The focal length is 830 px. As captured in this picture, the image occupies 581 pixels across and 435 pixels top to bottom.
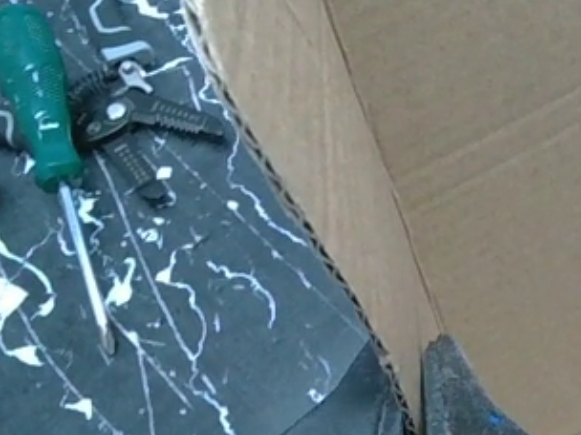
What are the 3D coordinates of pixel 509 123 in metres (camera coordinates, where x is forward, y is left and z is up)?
(0.153, -0.042, 0.018)

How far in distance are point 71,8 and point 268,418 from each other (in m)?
0.234

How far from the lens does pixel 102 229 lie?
358 mm

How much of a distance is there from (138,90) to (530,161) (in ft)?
0.831

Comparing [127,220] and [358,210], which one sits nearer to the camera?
[358,210]

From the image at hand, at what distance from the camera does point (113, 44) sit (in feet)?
1.331

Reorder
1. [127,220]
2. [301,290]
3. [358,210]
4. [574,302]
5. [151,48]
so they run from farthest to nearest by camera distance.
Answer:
[151,48] > [127,220] > [301,290] > [574,302] > [358,210]

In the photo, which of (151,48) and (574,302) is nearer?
(574,302)

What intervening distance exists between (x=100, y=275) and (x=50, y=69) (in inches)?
3.54

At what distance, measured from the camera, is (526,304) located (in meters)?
0.184

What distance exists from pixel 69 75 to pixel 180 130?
6.7 centimetres

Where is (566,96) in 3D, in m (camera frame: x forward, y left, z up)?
(0.154, -0.053, 0.024)

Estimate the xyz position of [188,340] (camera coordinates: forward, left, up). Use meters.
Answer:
(0.323, 0.037, -0.047)

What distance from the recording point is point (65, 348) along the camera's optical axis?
0.334 m

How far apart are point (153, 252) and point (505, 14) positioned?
0.759 ft

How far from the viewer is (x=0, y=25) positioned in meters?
0.374

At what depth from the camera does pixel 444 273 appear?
167 mm

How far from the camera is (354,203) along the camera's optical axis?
11.6 centimetres

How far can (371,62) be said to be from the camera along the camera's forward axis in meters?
0.136

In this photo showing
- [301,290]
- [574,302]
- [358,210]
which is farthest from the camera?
[301,290]

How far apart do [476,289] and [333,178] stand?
76mm

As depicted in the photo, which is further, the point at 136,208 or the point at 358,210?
the point at 136,208

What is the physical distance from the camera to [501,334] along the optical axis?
0.187 meters
